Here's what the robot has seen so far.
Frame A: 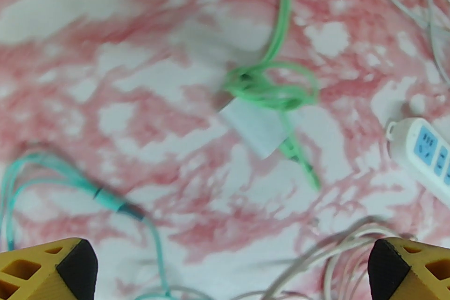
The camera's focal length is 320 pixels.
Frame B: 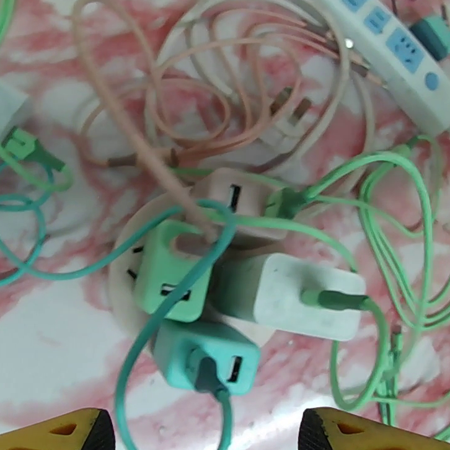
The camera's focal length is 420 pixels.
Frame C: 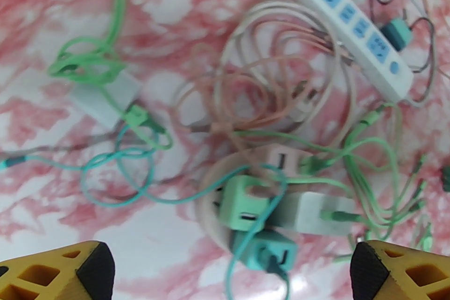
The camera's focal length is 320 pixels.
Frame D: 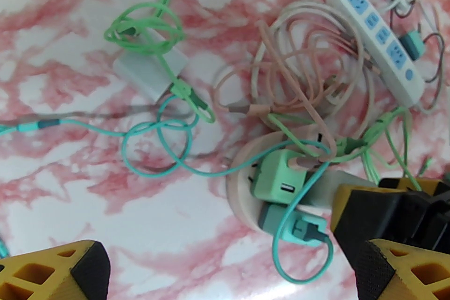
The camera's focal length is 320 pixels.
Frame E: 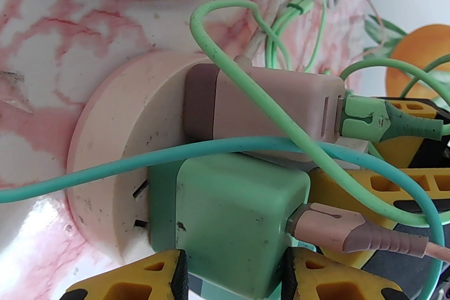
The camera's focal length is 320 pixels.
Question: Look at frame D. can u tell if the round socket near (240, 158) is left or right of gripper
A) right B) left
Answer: A

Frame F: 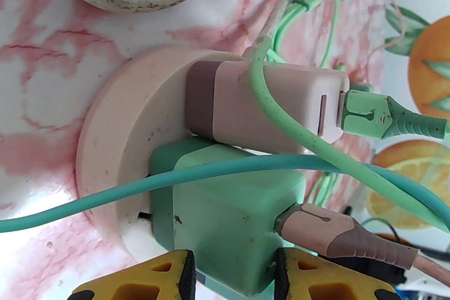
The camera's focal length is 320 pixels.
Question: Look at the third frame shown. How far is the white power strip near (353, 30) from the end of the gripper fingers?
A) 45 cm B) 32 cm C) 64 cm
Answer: B

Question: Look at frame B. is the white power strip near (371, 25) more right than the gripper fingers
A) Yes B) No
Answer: A

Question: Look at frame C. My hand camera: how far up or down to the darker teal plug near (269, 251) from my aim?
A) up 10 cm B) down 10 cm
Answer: B

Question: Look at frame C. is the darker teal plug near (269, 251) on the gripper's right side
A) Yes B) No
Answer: A

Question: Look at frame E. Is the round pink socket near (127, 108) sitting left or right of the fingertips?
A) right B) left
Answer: B

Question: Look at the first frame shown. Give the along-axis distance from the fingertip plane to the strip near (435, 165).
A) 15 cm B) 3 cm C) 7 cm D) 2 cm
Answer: A

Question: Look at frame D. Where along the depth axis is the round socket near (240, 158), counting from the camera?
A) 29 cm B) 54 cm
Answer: A

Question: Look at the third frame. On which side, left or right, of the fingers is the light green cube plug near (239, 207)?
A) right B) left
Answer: A

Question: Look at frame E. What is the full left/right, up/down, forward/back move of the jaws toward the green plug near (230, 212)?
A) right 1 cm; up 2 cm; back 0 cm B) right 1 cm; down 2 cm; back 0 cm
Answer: A

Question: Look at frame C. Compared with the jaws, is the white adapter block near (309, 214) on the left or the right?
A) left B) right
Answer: B

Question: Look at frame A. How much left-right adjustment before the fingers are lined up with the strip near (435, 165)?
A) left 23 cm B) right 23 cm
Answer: B

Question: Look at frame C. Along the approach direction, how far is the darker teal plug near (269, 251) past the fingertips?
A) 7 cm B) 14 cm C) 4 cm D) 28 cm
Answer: A

